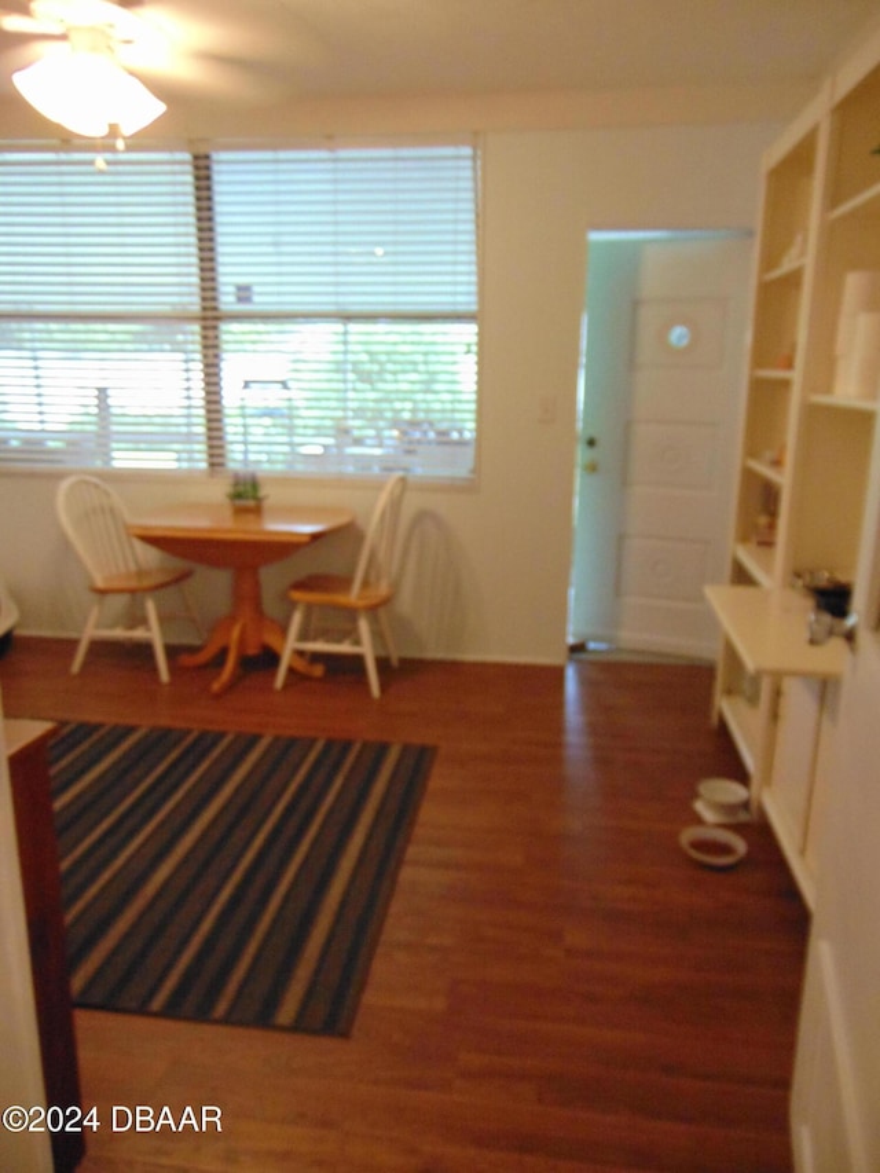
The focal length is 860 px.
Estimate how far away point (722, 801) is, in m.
2.67
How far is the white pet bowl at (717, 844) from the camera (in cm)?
246.5
